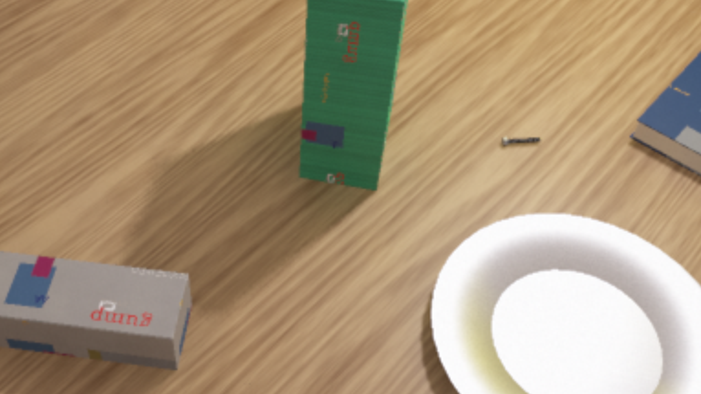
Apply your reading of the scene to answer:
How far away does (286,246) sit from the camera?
607 mm

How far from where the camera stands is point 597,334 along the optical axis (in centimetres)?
57.9

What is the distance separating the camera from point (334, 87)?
0.57 metres

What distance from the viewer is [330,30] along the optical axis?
533mm

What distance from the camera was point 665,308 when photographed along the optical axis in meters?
0.59

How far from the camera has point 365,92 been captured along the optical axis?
569 millimetres

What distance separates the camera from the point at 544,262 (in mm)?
608
